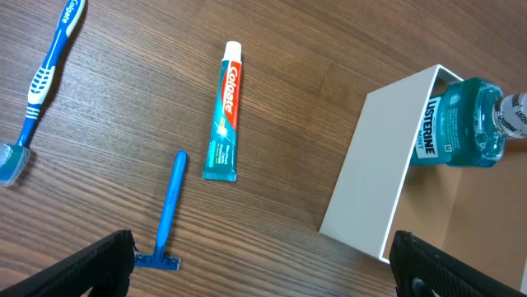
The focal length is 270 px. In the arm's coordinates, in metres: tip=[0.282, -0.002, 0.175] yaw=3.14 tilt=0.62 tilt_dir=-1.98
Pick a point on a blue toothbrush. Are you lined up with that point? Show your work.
Blue toothbrush: pixel (15, 153)
Where the gripper would land if lowered vertically: (212, 200)
Offset right in the picture ~ -0.165 m
Offset up in the picture ~ 0.042 m
Picture right, in the arm's axes = (cos(yaw), sin(yaw)) = (cos(3.14), sin(3.14)) = (-1.000, 0.002)
Picture up, in the arm's axes = (-sin(yaw), cos(yaw)) = (-0.002, -1.000)
Move = offset right * picture right + offset up * picture up = -0.165 * (-1.000, 0.002) + 0.042 * (-0.002, -1.000) = (0.165, -0.042) m
Target = tip + move = (0.282, -0.002) + (0.165, -0.042) = (0.447, -0.044) m
Length of the move = sqrt(0.165**2 + (-0.042)**2) = 0.170 m
Lined up (within 0.02 m)? 0.170 >= 0.02, so no
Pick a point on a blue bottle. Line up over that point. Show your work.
Blue bottle: pixel (473, 118)
Where the gripper would land if lowered vertically: (212, 200)
Offset right in the picture ~ 0.190 m
Offset up in the picture ~ 0.071 m
Picture right, in the arm's axes = (cos(yaw), sin(yaw)) = (cos(3.14), sin(3.14)) = (-1.000, 0.002)
Picture up, in the arm's axes = (-sin(yaw), cos(yaw)) = (-0.002, -1.000)
Move = offset right * picture right + offset up * picture up = 0.190 * (-1.000, 0.002) + 0.071 * (-0.002, -1.000) = (-0.190, -0.071) m
Target = tip + move = (0.282, -0.002) + (-0.190, -0.071) = (0.092, -0.073) m
Length of the move = sqrt((-0.190)**2 + (-0.071)**2) = 0.203 m
Already lined up (within 0.02 m)? 0.203 >= 0.02, so no
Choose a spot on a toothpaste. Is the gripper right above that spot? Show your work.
Toothpaste: pixel (220, 163)
Where the gripper would land if lowered vertically: (212, 200)
Offset right in the picture ~ 0.006 m
Offset up in the picture ~ 0.037 m
Picture right, in the arm's axes = (cos(yaw), sin(yaw)) = (cos(3.14), sin(3.14)) = (-1.000, 0.002)
Picture up, in the arm's axes = (-sin(yaw), cos(yaw)) = (-0.002, -1.000)
Move = offset right * picture right + offset up * picture up = 0.006 * (-1.000, 0.002) + 0.037 * (-0.002, -1.000) = (-0.006, -0.037) m
Target = tip + move = (0.282, -0.002) + (-0.006, -0.037) = (0.276, -0.039) m
Length of the move = sqrt((-0.006)**2 + (-0.037)**2) = 0.037 m
Lined up (within 0.02 m)? 0.037 >= 0.02, so no
